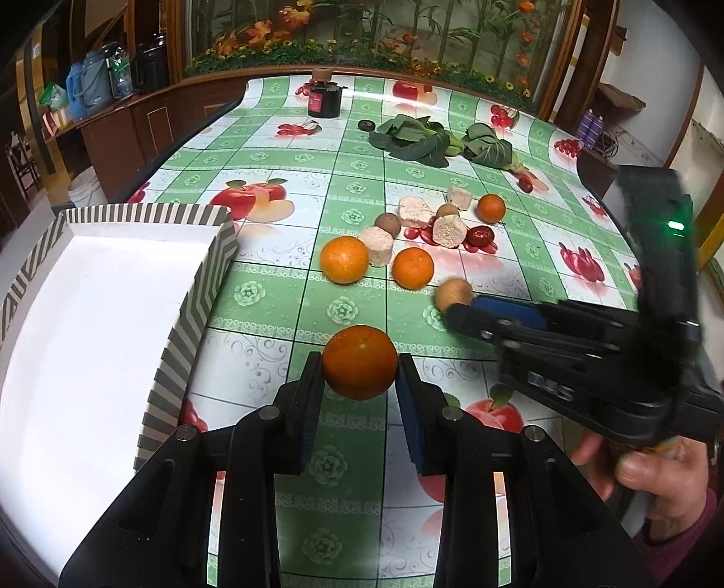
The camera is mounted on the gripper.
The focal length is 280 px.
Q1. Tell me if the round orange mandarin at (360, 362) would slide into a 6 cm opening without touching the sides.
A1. Yes.

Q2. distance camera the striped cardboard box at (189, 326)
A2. About 0.133 m.

